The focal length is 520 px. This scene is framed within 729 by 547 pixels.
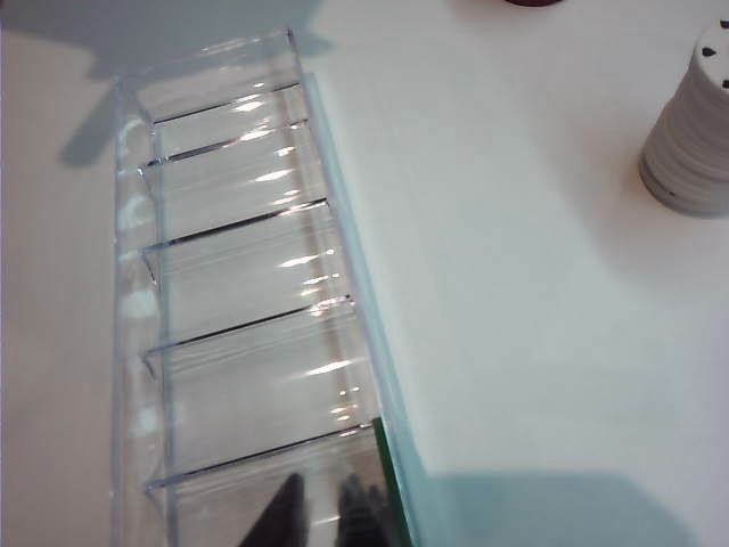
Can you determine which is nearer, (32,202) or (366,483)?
(366,483)

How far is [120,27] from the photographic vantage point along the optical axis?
274mm

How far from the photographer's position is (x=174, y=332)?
18.4 cm

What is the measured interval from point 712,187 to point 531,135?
0.065 m

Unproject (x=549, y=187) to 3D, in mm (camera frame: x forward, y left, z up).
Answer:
(191, -66, 31)

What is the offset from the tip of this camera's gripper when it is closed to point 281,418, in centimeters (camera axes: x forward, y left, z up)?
(6.8, 1.9, -0.9)

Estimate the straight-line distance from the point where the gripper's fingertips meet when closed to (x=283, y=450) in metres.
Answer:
0.068

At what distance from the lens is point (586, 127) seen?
7.95 inches

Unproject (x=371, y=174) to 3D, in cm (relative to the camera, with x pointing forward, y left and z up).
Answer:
(20.6, 0.0, 3.9)

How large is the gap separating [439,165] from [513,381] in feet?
0.291

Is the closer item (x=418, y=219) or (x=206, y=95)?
(x=418, y=219)

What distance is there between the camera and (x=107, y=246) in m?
0.205

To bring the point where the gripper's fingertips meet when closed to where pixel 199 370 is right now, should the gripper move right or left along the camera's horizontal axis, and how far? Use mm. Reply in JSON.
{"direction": "left", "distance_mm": 49}

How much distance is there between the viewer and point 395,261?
0.608 ft

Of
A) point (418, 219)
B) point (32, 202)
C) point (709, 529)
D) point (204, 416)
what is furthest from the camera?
point (32, 202)

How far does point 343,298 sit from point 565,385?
3.03 inches

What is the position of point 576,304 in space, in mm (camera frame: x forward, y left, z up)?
(169, -67, -11)

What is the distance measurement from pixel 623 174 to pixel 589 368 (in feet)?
0.250

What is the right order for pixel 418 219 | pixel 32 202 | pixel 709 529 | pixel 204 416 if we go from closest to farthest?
1. pixel 709 529
2. pixel 204 416
3. pixel 418 219
4. pixel 32 202

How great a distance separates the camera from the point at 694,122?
0.494 feet

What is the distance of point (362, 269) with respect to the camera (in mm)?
186

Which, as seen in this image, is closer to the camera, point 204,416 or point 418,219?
point 204,416

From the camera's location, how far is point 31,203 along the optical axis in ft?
0.727

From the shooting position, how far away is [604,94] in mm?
209

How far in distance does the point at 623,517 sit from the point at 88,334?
7.13 inches

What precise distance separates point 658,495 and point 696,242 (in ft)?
0.273

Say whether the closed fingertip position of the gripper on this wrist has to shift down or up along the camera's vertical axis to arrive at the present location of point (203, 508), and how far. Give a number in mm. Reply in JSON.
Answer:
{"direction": "down", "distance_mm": 33}
